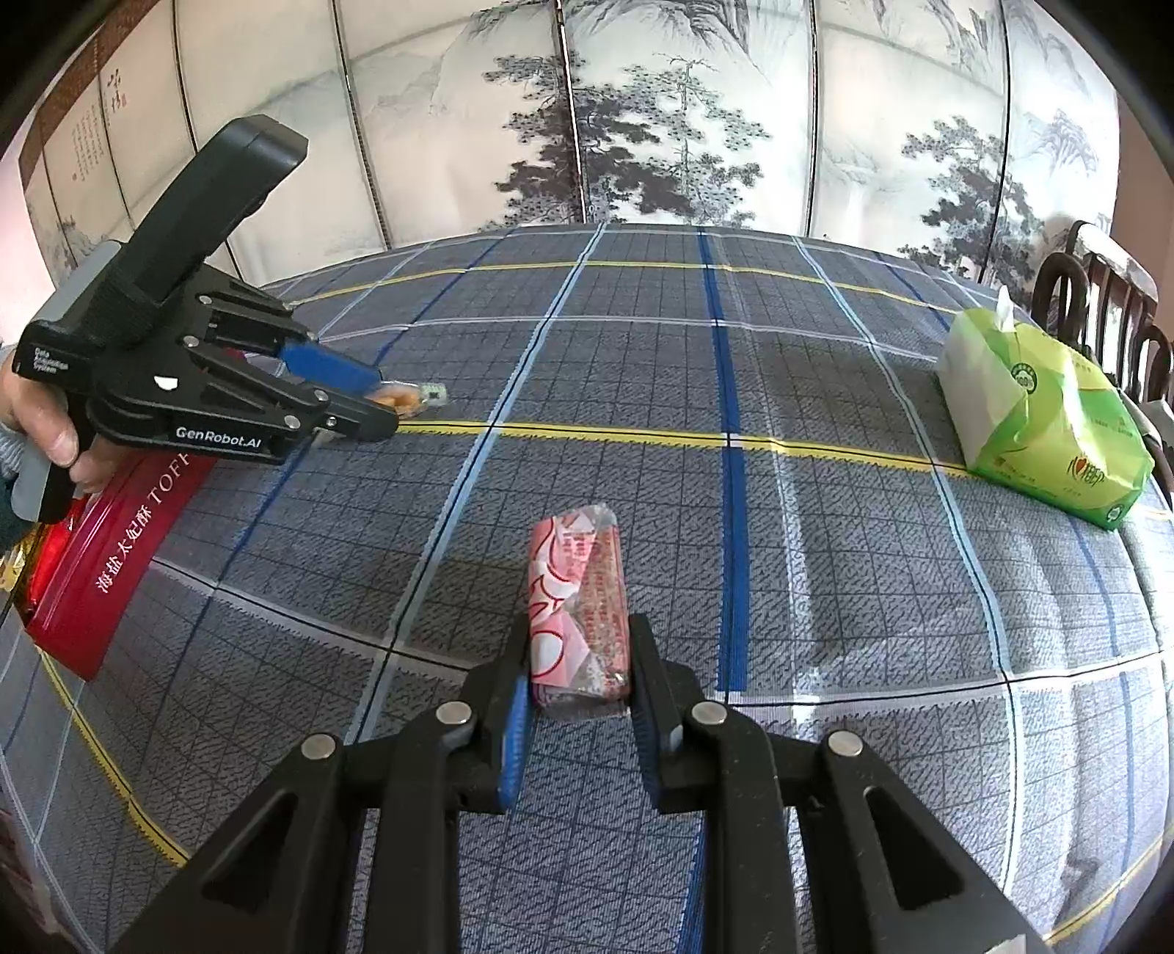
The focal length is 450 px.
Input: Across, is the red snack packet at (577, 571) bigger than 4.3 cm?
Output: no
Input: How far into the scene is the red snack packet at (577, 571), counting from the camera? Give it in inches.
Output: 4.1 in
